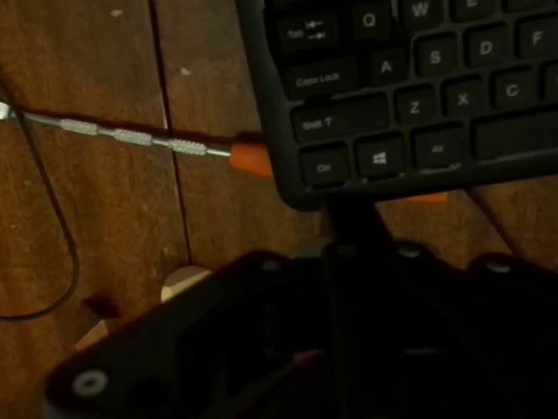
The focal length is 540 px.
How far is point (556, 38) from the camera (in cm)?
20.4
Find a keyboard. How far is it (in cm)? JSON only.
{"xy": [478, 38], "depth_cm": 20.6}
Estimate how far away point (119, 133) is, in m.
0.260
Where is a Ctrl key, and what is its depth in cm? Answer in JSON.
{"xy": [325, 161], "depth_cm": 23.1}
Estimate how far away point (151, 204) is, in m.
0.279
